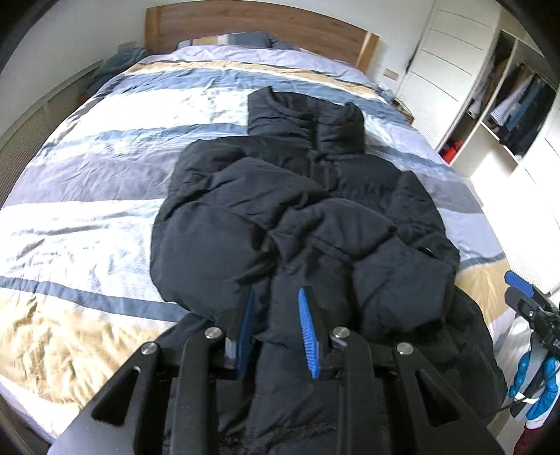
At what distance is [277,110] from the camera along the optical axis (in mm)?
415

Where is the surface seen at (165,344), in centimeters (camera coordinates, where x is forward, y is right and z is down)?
(17.1, -10.9, 10.7)

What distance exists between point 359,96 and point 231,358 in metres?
1.337

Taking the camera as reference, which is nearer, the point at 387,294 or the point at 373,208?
the point at 387,294

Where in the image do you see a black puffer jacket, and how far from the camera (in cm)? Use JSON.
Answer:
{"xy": [315, 217], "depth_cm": 21.5}

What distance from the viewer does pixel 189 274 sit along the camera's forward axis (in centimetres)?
19.1

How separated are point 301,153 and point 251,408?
392mm

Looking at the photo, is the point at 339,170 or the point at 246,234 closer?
the point at 246,234

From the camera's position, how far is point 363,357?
61 mm

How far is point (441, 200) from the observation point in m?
0.505

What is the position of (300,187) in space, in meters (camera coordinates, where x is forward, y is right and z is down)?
(0.232, 0.026, -0.053)

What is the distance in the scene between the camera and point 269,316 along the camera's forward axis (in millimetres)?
180

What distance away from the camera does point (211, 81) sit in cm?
67.3

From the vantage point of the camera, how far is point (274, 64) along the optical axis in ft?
3.363

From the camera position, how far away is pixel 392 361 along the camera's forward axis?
61mm

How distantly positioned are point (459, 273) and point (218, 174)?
0.545 metres

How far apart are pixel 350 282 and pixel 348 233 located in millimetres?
52

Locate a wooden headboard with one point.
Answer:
[252,25]
